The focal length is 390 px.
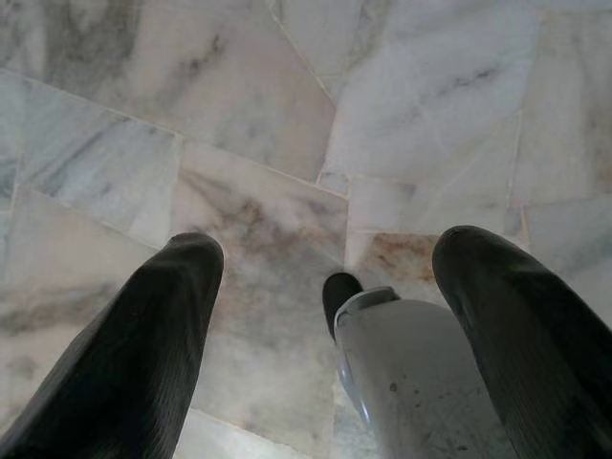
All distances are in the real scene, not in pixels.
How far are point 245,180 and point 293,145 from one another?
0.104 metres

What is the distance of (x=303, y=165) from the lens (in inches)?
26.78

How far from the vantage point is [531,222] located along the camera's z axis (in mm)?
642

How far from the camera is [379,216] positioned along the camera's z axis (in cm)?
66.0

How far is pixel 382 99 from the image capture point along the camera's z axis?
68.5 centimetres

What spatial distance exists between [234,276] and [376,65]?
0.450 m

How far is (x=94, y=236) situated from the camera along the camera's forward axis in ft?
2.292

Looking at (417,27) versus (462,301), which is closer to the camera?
(462,301)

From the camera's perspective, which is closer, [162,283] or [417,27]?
[162,283]

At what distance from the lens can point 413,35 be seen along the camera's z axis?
695 mm

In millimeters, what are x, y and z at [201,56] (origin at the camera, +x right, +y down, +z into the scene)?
(-202, -326, 719)

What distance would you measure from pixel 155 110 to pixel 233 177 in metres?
0.200

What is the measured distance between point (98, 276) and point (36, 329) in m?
0.144

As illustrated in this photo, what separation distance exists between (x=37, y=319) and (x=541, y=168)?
3.002 ft

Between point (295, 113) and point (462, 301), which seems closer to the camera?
point (462, 301)

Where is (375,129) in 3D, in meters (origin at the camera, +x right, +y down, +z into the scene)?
(0.114, -0.179, 0.679)

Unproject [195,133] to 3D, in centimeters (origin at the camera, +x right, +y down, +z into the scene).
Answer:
(-20.7, -17.9, 70.3)

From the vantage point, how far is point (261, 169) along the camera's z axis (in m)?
0.685

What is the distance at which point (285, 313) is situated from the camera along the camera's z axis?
653mm

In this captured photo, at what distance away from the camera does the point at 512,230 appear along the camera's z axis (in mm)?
643

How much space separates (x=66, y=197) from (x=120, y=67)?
10.45 inches
